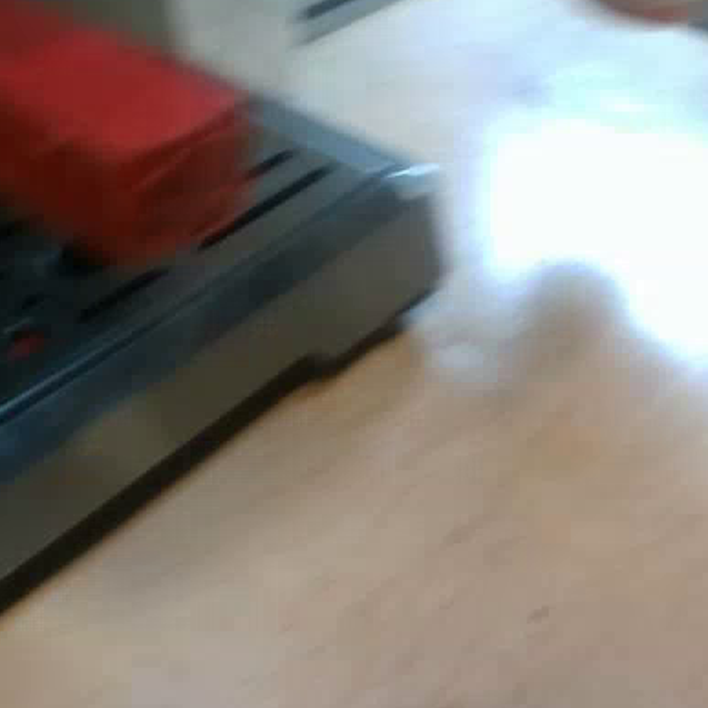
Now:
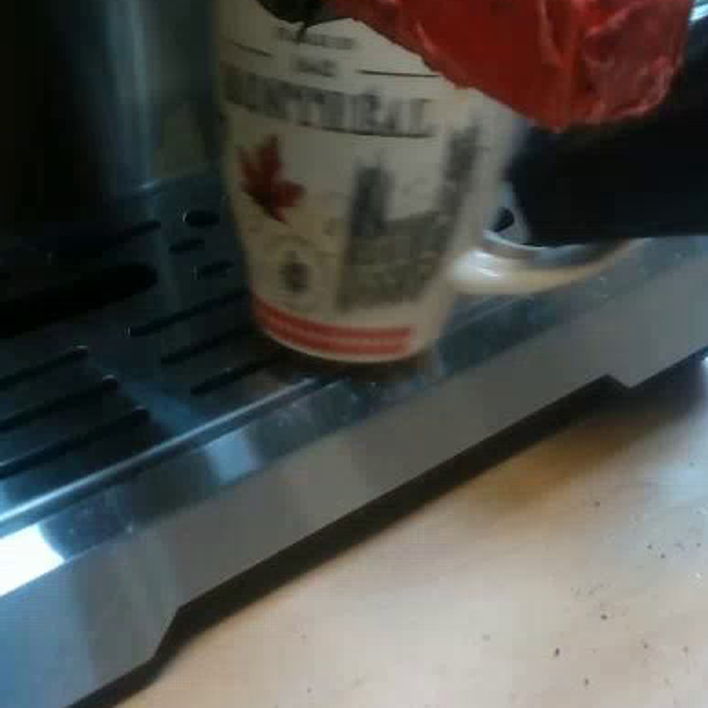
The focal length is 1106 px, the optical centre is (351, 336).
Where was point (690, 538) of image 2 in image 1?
[402, 496]
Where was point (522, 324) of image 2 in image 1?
[220, 319]
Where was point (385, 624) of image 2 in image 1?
[115, 638]
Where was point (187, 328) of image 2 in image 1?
out of view
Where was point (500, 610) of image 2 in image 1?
[228, 601]
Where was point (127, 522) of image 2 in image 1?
out of view
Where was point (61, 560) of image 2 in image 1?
out of view
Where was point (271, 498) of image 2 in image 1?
out of view
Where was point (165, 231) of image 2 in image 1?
out of view
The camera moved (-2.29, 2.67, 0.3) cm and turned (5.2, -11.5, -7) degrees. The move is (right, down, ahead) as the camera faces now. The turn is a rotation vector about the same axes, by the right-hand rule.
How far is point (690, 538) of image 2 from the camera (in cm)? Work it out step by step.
In image 1: (402, 496)
Lens distortion: small
Corrected for the turn = (402, 496) rotated by (-5.2, 11.5, 7) degrees = (605, 626)
Shift in y = 626 − 538 = 88 px
Pixels from centre = 626 − 336 = 290 px
Depth = (focal length × move down − pixels from centre × move ahead) ÷ shift = (1106 × 2.67 − 290 × 0.3) ÷ 88 = (2953.02 − 87) ÷ 88 = 2866.02 ÷ 88 = 32.6 cm
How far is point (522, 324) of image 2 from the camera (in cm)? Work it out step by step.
In image 1: (220, 319)
Lens distortion: small
Corrected for the turn = (220, 319) rotated by (-5.2, 11.5, 7) degrees = (439, 417)
Shift in y = 417 − 324 = 93 px
Pixels from centre = 417 − 336 = 81 px
Depth = (focal length × move down − pixels from centre × move ahead) ÷ shift = (1106 × 2.67 − 81 × 0.3) ÷ 93 = (2953.02 − 24.3) ÷ 93 = 2928.72 ÷ 93 = 31.5 cm
